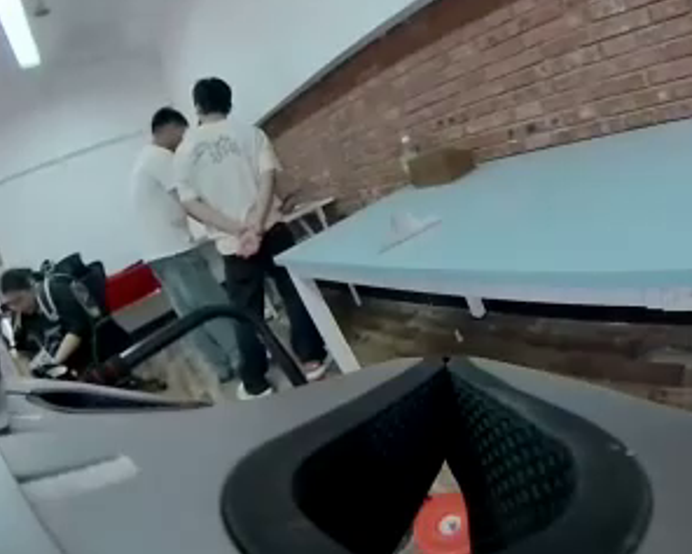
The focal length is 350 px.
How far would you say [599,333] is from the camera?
3.774ft

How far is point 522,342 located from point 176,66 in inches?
171.97

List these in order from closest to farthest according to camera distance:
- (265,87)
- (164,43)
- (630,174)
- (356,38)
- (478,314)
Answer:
(630,174), (356,38), (478,314), (265,87), (164,43)

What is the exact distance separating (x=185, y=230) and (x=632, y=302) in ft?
6.672

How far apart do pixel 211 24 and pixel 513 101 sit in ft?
8.484

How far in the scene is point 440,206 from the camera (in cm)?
92.0

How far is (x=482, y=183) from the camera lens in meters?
0.951

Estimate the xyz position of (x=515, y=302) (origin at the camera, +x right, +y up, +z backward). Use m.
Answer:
(0.756, -0.144, -1.503)

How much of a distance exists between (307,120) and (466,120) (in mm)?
1209

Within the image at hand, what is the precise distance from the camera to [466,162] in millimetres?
1153

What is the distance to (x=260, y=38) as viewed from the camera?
75.08 inches

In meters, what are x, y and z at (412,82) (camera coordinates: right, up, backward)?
(0.257, 0.824, -1.336)

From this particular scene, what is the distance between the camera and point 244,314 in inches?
25.68

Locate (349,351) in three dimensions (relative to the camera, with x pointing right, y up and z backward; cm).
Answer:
(0.9, -26.3, -128.8)

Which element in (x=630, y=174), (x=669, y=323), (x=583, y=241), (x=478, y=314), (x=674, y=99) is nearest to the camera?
(x=583, y=241)

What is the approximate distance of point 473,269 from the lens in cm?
50.7

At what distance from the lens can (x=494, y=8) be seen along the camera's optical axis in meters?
0.883

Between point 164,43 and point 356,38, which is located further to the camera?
point 164,43

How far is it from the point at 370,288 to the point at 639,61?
6.728 feet

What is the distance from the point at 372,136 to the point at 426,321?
1021 mm

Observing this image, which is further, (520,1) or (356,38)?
(356,38)

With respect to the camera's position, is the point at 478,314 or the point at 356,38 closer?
the point at 356,38

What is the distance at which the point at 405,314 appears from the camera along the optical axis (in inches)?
81.52
